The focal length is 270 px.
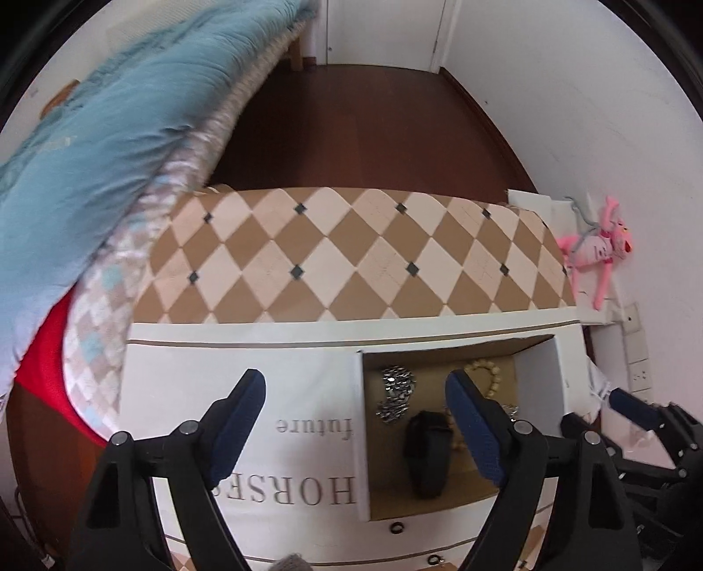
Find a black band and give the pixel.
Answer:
(429, 453)

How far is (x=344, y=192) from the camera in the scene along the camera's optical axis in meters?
0.315

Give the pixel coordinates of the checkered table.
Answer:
(352, 258)

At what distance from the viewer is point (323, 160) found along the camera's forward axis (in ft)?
3.185

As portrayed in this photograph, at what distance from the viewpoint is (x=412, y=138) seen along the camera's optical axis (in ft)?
3.528

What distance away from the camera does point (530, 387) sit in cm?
21.3

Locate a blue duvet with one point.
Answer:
(101,131)

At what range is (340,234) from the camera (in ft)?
0.955

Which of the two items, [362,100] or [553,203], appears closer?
[553,203]

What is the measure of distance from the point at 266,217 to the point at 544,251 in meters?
0.372

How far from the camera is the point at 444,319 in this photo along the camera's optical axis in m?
0.261

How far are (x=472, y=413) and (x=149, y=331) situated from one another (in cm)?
30.9

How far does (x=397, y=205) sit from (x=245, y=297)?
0.671 ft

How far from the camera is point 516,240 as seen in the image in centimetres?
30.8

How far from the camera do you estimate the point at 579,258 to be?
1.880ft

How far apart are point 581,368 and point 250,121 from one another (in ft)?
4.998

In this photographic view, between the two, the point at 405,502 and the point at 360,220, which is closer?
the point at 405,502

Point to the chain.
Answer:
[396,393]

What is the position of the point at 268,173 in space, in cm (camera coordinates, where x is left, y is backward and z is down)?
(33.0, -93.0, -48.5)

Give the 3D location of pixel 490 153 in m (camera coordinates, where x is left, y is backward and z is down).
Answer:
(-0.695, -1.101, -0.737)
